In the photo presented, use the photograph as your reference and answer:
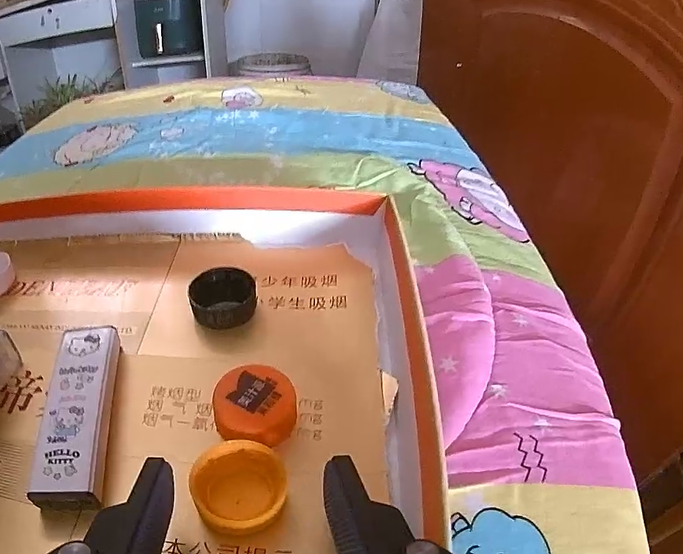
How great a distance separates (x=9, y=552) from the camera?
90 mm

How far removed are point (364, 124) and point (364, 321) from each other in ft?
0.882

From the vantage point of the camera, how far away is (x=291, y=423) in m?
0.144

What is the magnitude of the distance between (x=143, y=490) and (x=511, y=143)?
72.5cm

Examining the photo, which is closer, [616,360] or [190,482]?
[190,482]

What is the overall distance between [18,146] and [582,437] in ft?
1.841

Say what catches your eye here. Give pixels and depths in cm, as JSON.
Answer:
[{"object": "open-side-up yellow cap", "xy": [238, 487], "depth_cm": 12.3}, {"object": "slim white Hello Kitty box", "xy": [77, 419], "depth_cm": 12.5}, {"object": "black cap", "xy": [221, 299], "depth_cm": 19.4}, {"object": "orange cap", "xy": [254, 404], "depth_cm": 14.2}]

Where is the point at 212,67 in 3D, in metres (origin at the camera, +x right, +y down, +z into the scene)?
(-0.438, -0.814, 1.483)

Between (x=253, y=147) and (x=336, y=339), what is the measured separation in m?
0.218

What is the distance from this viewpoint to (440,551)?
72 millimetres

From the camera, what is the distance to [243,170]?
1.013ft

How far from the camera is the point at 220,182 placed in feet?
0.963

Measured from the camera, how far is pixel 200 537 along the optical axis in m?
0.111

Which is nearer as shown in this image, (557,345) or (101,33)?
(557,345)

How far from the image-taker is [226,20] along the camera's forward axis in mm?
1692

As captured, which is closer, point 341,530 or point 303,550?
point 341,530

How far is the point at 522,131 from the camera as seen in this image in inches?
24.95

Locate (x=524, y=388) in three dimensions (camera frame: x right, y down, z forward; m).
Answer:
(0.083, 0.045, 0.178)
